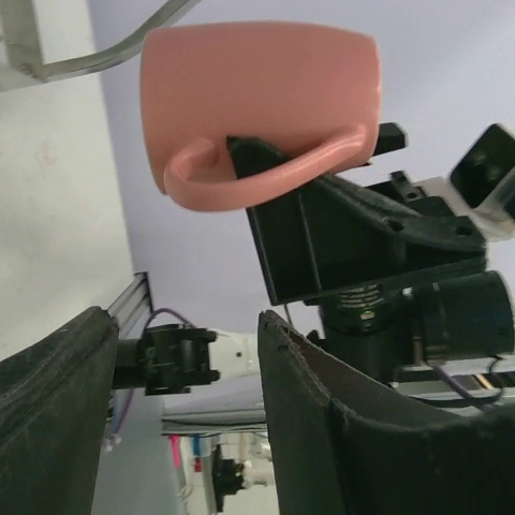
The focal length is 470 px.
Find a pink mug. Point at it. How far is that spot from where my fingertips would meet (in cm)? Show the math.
Where the fingertips would meet: at (183, 316), depth ~ 14.9 cm
Pink mug: at (276, 81), depth ~ 18.9 cm
Forward = object depth - fingertip depth = 18.9 - 14.9 = 4.0 cm
Right of the fingertips ~ 3.7 cm
Down from the fingertips ~ -9.1 cm
Distance = sqrt(forward**2 + right**2 + down**2) = sqrt(4.0**2 + 3.7**2 + (-9.1)**2) = 10.6 cm
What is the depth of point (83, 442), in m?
0.110
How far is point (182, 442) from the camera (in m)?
1.069
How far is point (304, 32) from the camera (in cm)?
19.6
